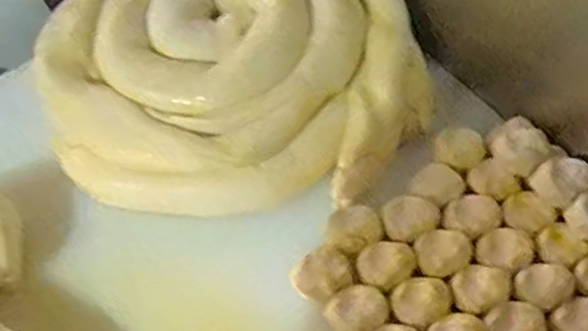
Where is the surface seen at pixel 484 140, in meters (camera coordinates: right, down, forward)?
(0.216, -0.028, 0.719)

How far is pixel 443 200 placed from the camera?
686 millimetres

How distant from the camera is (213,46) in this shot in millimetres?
779

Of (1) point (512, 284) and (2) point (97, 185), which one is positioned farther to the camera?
(2) point (97, 185)

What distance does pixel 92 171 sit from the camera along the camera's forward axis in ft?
2.321

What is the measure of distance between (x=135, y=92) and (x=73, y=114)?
0.260 feet

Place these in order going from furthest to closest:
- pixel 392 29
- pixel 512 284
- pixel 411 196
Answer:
1. pixel 392 29
2. pixel 411 196
3. pixel 512 284

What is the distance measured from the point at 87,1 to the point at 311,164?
1.037 feet

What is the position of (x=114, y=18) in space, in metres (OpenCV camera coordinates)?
(-0.197, -0.166, 0.795)

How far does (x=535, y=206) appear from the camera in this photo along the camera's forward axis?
0.659 meters

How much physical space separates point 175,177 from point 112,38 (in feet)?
0.638

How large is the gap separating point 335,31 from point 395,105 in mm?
109

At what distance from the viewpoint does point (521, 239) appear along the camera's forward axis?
25.68 inches

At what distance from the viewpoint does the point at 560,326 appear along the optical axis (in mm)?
597

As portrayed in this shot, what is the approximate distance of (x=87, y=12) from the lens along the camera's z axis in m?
0.795

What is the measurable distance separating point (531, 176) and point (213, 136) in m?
0.332

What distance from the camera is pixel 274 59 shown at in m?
0.717

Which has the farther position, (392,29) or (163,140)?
(392,29)

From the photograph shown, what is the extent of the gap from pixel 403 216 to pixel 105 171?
0.998 ft

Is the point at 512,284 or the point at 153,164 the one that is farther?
the point at 153,164

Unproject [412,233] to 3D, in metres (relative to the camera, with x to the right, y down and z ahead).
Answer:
(0.122, 0.071, 0.667)

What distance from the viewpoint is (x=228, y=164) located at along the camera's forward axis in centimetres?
70.2

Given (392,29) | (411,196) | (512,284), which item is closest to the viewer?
(512,284)
